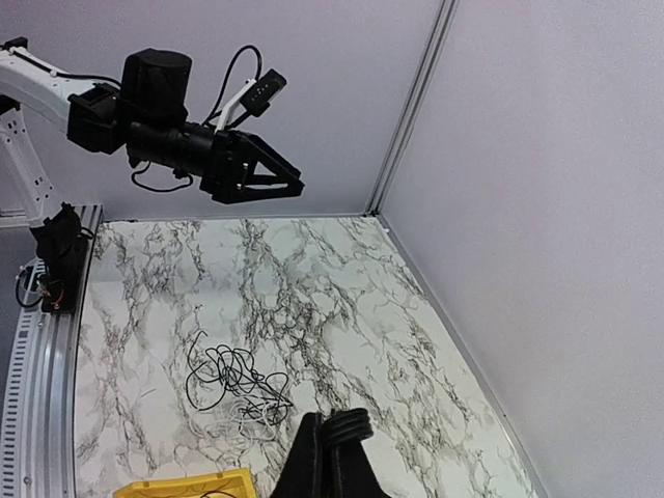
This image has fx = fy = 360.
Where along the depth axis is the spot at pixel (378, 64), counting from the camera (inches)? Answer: 29.2 in
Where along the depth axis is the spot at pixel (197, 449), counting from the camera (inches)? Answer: 16.7 in
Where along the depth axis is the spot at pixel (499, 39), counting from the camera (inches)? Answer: 22.2 in
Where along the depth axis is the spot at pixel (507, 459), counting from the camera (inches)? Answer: 19.7 in
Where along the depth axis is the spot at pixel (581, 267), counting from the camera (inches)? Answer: 18.0 in
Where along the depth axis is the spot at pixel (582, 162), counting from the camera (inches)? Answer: 17.6 in
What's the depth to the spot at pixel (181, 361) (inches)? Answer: 20.5 in
